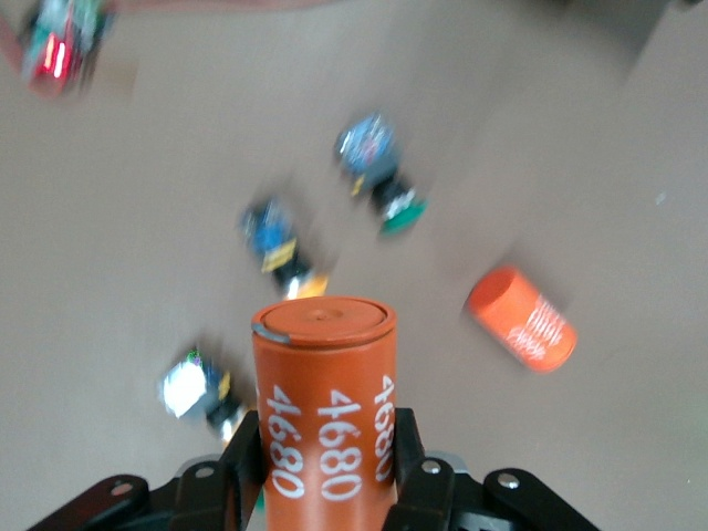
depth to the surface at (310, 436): 12.0 centimeters
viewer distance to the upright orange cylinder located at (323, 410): 11.8 centimeters
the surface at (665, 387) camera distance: 40.8 centimeters
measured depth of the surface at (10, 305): 31.7 centimeters
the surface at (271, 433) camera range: 12.7 centimeters
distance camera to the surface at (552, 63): 32.4 centimeters
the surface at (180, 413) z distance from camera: 32.6 centimeters
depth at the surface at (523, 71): 32.3 centimeters
